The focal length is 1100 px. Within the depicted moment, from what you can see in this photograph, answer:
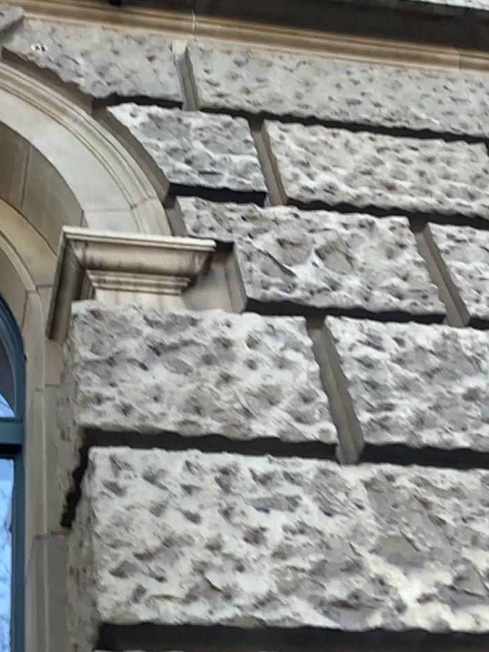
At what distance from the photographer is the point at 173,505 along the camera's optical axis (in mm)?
2427

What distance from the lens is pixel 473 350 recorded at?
10.1 ft

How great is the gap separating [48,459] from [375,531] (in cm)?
88

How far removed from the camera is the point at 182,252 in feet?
10.3

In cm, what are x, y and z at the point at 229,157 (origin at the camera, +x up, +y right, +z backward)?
(54, -5, -354)

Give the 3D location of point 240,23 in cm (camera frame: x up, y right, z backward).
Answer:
(120, -1, -431)

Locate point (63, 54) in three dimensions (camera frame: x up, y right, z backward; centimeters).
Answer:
(96, -64, -381)

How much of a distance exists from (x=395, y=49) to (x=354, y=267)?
1.50 meters

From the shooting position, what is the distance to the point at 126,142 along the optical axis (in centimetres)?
349

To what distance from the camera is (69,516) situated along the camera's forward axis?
2452 mm

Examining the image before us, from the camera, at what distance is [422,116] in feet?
13.3

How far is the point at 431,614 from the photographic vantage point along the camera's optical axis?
2415mm

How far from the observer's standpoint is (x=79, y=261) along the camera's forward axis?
10.1 ft

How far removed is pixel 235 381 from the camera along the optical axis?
2.76 meters
